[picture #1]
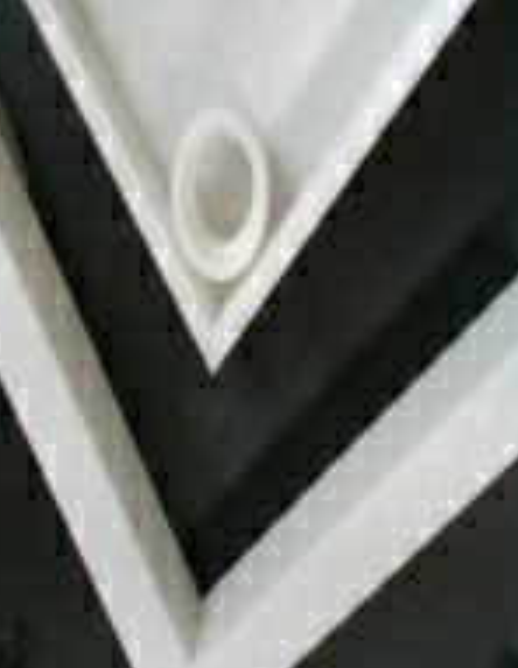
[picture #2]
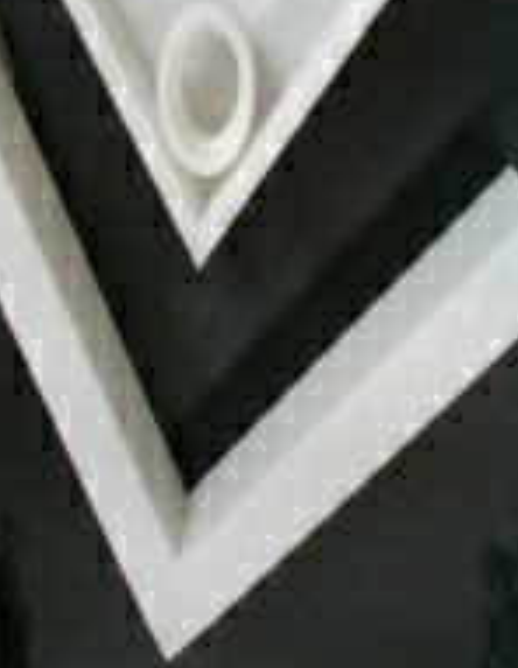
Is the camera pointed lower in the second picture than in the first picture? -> yes
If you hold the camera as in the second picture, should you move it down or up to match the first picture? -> up
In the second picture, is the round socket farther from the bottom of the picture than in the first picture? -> yes
